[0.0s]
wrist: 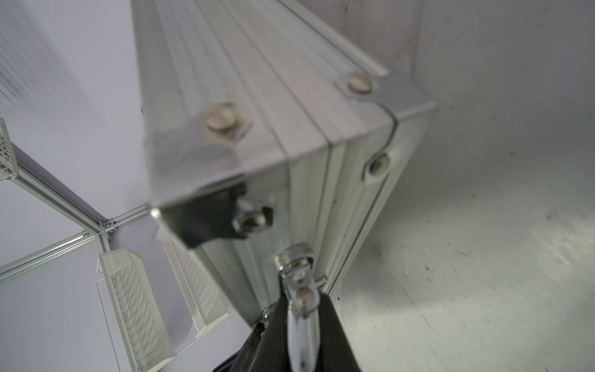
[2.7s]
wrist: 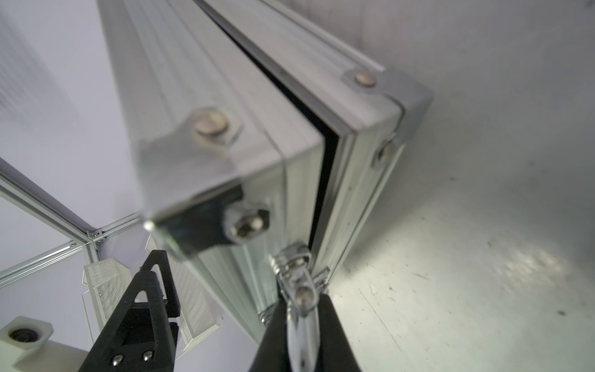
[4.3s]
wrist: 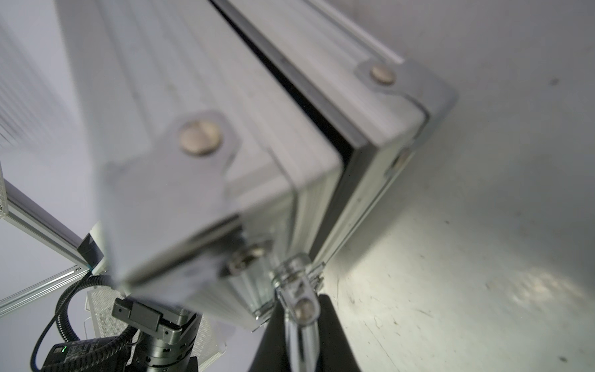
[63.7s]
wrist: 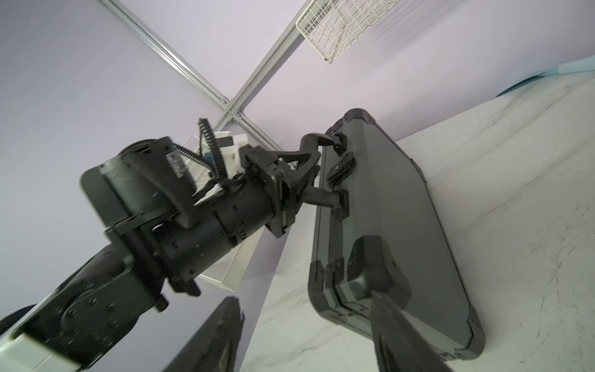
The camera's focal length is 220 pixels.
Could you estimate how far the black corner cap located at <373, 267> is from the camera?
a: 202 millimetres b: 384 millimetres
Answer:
a
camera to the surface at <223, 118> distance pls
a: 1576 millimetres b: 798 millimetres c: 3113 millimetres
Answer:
b
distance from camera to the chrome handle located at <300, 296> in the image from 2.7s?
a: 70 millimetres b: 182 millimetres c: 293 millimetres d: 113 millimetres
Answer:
a
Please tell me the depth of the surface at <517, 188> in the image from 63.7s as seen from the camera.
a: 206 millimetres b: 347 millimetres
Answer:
b
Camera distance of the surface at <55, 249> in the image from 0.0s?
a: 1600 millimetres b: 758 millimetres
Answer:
b
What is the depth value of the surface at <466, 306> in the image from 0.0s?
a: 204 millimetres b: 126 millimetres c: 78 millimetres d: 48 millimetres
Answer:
b
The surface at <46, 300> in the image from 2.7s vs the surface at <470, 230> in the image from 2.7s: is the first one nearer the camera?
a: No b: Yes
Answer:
a
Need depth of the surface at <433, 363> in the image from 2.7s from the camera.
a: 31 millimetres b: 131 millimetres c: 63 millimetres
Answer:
b
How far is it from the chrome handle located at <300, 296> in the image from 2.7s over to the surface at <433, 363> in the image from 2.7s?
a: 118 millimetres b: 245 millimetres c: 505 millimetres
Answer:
a
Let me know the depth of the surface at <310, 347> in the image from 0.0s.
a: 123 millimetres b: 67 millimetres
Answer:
b
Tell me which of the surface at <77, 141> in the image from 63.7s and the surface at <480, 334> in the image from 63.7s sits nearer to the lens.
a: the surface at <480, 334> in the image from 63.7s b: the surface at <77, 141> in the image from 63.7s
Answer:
a
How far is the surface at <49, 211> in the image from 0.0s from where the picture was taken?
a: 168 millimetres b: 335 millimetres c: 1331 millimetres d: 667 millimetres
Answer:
d
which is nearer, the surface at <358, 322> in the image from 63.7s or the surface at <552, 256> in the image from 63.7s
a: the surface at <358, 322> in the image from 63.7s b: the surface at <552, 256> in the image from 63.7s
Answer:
a
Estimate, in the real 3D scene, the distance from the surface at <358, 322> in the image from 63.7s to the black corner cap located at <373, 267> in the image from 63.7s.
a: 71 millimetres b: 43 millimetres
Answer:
a
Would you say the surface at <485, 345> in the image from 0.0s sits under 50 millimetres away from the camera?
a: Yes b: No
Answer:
b
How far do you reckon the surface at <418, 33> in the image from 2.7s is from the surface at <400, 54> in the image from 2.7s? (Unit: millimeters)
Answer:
7 millimetres.
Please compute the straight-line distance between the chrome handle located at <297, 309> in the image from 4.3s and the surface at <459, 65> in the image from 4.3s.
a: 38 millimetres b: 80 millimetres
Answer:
b
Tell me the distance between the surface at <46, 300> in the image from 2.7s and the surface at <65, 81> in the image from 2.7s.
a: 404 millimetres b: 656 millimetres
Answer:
b
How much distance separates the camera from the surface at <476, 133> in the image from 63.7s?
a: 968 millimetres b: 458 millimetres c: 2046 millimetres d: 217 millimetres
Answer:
b
